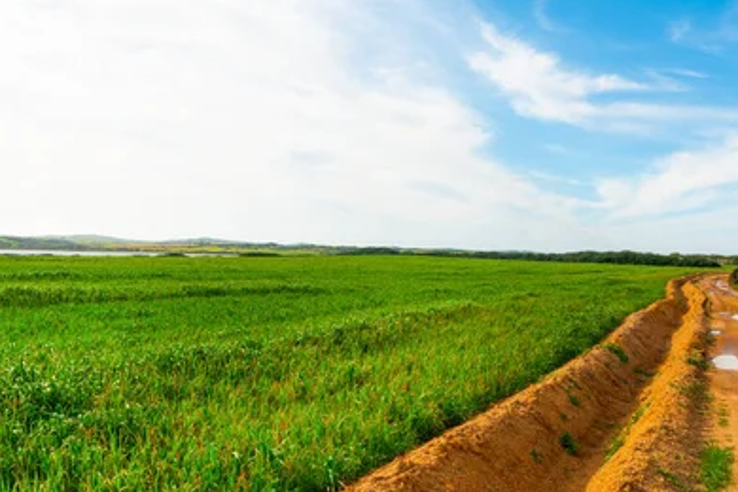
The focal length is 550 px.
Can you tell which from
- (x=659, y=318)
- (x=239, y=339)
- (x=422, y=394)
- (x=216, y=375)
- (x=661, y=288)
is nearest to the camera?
(x=422, y=394)

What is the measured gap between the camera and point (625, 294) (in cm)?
3379

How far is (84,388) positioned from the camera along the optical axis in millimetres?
9370

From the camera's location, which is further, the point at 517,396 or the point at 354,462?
the point at 517,396

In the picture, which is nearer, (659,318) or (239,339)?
(239,339)

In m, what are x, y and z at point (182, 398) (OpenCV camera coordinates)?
(-2.97, 2.49, 9.43)

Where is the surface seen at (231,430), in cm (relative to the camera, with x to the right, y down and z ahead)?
(-170, 235, 729)

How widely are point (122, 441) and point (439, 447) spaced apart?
400 centimetres

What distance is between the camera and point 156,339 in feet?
49.3

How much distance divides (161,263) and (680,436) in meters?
58.0

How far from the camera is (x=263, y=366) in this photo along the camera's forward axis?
11542 mm

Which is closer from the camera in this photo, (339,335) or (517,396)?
(517,396)

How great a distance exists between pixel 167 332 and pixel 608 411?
12.1m

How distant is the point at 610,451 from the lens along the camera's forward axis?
9.05 meters

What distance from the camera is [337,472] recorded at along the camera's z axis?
655cm

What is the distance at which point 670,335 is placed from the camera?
2195 cm

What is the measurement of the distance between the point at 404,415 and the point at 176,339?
8.56 m

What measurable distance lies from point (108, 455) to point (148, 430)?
2.58 feet

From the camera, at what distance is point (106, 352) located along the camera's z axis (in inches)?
504

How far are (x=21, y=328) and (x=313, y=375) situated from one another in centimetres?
1089

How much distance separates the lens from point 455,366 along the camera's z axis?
1144cm

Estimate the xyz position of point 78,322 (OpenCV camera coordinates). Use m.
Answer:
(-8.93, 2.41, 18.51)

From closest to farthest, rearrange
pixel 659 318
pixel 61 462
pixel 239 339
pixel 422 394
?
1. pixel 61 462
2. pixel 422 394
3. pixel 239 339
4. pixel 659 318
